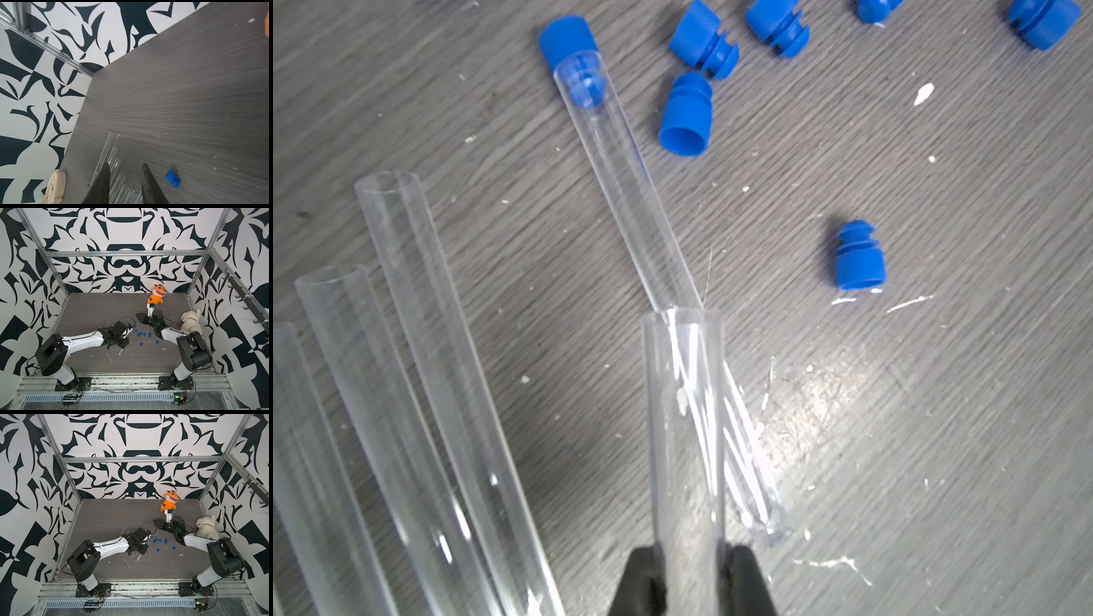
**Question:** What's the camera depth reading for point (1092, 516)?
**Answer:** About 184 mm.

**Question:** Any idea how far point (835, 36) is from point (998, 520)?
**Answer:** About 181 mm.

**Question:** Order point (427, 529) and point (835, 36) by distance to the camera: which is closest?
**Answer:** Point (427, 529).

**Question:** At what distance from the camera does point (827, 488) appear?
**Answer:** About 156 mm.

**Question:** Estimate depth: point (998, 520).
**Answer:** About 173 mm.

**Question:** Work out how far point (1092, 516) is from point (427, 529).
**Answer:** About 249 mm.

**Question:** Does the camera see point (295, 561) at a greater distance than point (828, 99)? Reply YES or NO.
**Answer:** NO.

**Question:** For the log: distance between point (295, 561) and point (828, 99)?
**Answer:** About 211 mm.

